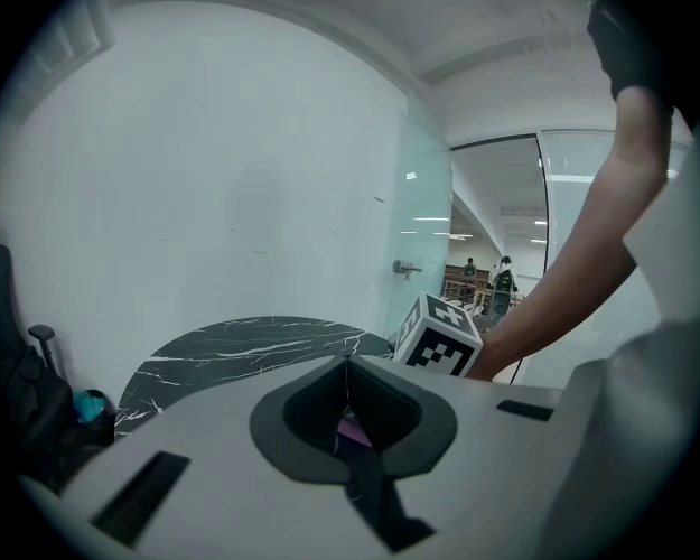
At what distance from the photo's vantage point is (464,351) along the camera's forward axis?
12.3 cm

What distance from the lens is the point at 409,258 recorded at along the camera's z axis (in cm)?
121.3

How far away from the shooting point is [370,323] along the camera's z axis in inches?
42.49

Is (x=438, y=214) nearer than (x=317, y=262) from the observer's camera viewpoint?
No

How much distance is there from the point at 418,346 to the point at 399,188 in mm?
1191

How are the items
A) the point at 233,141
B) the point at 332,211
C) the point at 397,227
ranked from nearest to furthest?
the point at 233,141 → the point at 332,211 → the point at 397,227

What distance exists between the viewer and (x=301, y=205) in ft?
2.368

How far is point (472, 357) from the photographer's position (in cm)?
12.1

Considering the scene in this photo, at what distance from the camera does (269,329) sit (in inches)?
22.76

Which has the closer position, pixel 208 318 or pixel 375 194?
pixel 208 318

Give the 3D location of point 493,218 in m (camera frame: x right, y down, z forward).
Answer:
(3.393, -1.420, 3.185)

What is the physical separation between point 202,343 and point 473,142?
8.043ft

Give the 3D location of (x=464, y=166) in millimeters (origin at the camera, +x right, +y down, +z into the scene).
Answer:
(1739, -1709, 1989)

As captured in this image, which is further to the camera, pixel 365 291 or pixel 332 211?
pixel 365 291

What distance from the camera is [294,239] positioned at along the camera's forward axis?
28.66 inches

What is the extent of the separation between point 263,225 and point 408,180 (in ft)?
3.407

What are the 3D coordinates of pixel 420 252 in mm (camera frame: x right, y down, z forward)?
(563, -217, 1285)

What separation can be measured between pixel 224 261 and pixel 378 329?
933 millimetres

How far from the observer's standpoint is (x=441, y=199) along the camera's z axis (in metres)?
1.361

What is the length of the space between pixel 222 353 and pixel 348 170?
0.984 m

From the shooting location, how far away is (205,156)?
1.443 feet

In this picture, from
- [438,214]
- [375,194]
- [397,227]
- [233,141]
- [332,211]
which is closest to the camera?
[233,141]

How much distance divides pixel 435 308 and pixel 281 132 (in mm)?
911
